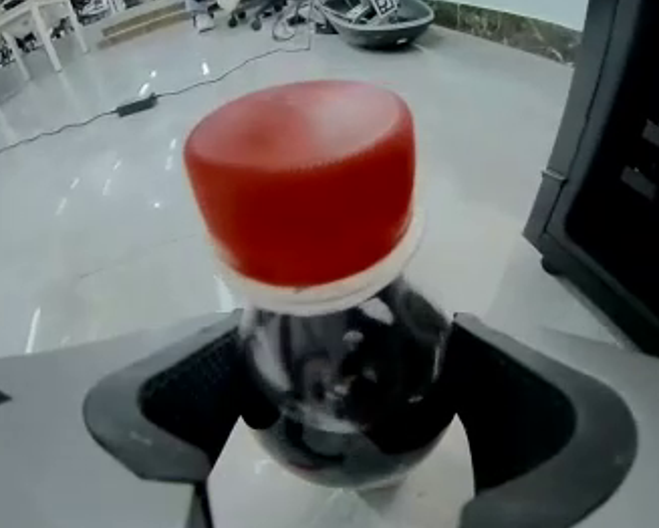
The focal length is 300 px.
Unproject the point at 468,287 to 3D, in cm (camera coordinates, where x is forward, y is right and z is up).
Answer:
(29.0, 13.4, -2.7)

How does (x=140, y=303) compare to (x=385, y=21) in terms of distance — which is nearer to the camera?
(x=140, y=303)

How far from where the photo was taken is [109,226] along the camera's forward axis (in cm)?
42.9

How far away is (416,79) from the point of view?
0.574 metres

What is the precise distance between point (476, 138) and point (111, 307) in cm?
56.1

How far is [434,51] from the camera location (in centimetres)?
67.6

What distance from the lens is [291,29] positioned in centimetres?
103.6

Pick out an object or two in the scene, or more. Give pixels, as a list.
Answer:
- soda bottle (327,343)
- smooth red cap (301,176)

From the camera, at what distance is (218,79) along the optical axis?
756 mm

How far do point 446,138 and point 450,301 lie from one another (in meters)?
0.283

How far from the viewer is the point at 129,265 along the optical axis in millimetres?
377

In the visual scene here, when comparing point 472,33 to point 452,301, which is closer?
point 452,301

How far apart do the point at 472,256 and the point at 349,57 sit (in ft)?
2.333

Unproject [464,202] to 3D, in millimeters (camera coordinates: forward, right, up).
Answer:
(352, 167, 70)

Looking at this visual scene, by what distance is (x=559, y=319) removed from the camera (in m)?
0.248

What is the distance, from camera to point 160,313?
1.078ft

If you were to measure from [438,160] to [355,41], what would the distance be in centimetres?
59.8

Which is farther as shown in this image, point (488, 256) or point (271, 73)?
point (271, 73)
